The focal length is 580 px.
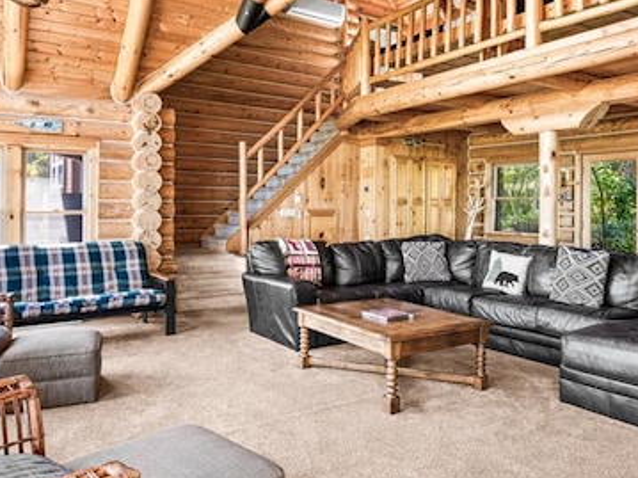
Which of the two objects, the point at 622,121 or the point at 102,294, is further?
the point at 622,121

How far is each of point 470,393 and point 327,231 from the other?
15.1 feet

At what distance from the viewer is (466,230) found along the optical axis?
9.16 meters

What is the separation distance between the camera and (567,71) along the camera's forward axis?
4736 mm

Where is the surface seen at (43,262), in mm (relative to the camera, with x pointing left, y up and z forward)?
(2419, -198, 5358)

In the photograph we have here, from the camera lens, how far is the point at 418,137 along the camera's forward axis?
8.56 m

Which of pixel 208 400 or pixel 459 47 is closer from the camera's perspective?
pixel 208 400

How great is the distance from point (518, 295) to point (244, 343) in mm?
2444

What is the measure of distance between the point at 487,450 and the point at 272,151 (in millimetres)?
6496

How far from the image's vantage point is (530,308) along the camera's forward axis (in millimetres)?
4442

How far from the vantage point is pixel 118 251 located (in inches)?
227

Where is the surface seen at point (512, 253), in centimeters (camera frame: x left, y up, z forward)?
(-182, -13, 526)

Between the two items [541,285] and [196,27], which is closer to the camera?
[541,285]

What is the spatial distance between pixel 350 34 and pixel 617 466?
23.8 feet

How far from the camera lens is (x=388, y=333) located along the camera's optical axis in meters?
3.49

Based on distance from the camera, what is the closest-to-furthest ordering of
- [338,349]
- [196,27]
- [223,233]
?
[338,349] < [196,27] < [223,233]

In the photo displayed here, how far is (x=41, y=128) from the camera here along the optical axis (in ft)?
20.3

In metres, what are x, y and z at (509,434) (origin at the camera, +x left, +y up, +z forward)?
(-1.01, -1.03, 2.98)

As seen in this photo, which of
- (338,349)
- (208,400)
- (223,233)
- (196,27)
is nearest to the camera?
(208,400)

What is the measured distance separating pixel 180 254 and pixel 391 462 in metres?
5.22

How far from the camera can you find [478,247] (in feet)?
19.0

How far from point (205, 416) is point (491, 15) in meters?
4.24

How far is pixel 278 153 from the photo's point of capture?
823 cm
